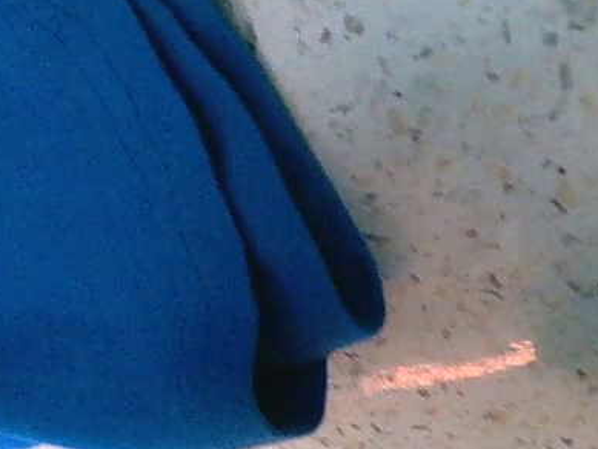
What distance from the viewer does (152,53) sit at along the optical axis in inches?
4.07

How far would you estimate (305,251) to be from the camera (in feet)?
0.34

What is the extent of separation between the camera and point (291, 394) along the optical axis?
0.12m

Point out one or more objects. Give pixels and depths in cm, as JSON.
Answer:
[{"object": "shirt", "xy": [26, 160], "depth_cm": 12.3}]

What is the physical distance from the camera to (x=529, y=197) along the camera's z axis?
89mm

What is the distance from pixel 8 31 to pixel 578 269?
10.7 cm

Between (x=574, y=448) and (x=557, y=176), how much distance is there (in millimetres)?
52

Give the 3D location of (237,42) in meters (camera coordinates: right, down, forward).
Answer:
(-0.010, -0.029, 0.098)

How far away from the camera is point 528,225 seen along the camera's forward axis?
91 mm

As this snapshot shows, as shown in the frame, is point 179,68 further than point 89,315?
No

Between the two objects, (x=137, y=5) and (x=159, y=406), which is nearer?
(x=137, y=5)

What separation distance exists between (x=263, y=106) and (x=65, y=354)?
7.7cm

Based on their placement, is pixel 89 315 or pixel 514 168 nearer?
pixel 514 168

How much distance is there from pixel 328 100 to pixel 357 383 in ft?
0.19

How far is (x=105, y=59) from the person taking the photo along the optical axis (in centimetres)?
10.7

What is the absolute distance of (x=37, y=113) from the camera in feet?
0.39

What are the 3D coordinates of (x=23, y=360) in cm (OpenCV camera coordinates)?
(-6.5, 3.2, 14.4)

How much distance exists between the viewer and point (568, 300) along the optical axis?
3.66 inches
